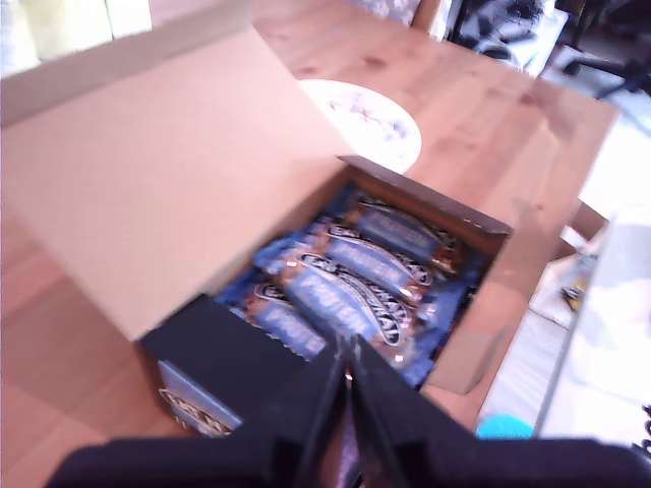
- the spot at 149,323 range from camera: 0.259 m.
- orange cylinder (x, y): No orange cylinder in view.
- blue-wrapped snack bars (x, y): 351,286
